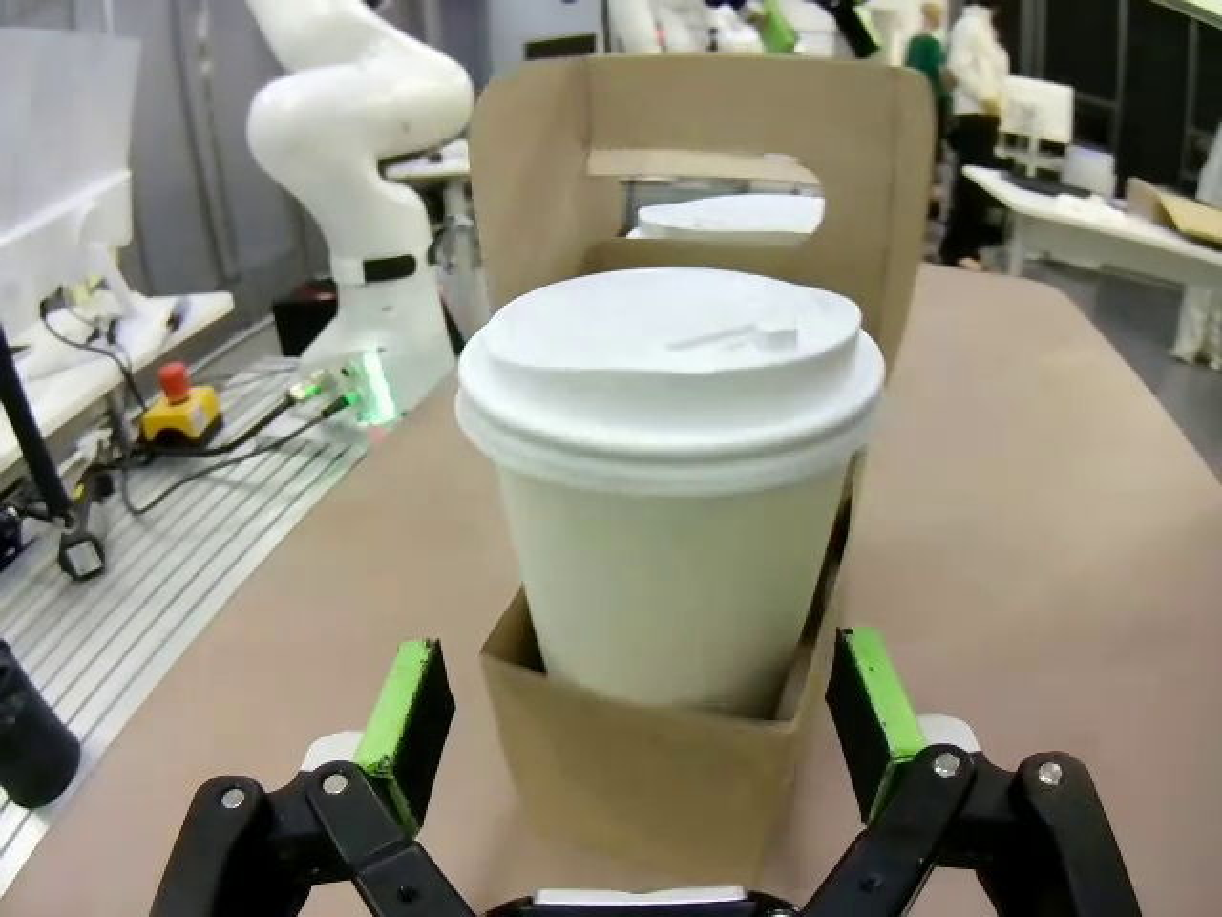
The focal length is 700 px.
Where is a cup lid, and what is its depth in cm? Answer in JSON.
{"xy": [655, 381], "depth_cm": 10.9}
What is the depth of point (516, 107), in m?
0.152
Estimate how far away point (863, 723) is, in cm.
11.2
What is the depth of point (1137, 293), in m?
3.844
